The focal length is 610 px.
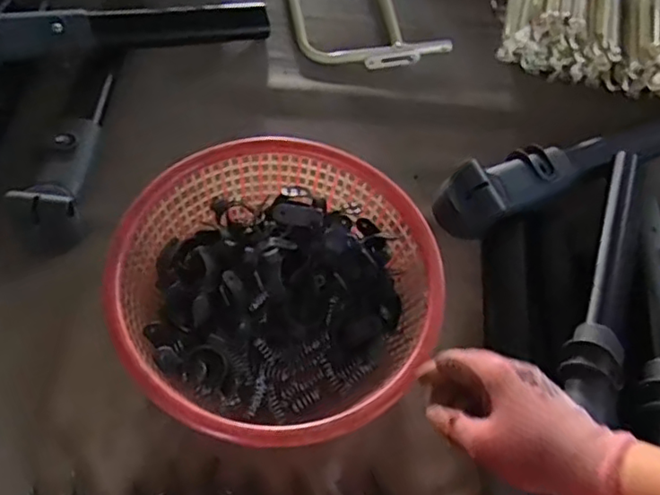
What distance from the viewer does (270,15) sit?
860mm

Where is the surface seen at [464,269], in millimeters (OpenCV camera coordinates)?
(145, 24, 672)

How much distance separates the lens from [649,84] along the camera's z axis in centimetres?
80.1

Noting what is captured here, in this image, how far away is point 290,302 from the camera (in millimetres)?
618

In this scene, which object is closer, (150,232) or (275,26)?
(150,232)

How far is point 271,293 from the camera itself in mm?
613

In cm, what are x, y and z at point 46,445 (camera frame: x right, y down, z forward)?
(-26.3, 18.3, 55.2)

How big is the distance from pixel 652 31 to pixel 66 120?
28.29 inches

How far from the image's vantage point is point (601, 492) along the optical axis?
1.219 ft

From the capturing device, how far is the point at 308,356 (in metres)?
0.609

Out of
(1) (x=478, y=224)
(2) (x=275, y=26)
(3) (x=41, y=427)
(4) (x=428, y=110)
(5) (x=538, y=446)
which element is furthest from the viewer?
(2) (x=275, y=26)

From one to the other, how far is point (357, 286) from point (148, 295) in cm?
21.2

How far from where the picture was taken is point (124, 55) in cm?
73.5

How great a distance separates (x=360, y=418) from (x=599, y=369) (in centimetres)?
21.0

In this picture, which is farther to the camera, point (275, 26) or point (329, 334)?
point (275, 26)

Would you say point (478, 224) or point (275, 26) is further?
point (275, 26)

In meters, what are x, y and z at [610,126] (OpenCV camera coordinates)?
(0.358, -0.155, 0.808)

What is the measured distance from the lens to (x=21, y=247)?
0.632 metres

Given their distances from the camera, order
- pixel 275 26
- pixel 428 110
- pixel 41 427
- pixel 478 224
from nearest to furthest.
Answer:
pixel 41 427 < pixel 478 224 < pixel 428 110 < pixel 275 26

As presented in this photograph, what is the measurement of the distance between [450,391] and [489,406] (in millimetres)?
53

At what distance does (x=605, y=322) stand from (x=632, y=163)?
20.5cm

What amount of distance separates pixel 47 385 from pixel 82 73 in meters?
0.367

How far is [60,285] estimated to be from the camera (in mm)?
624
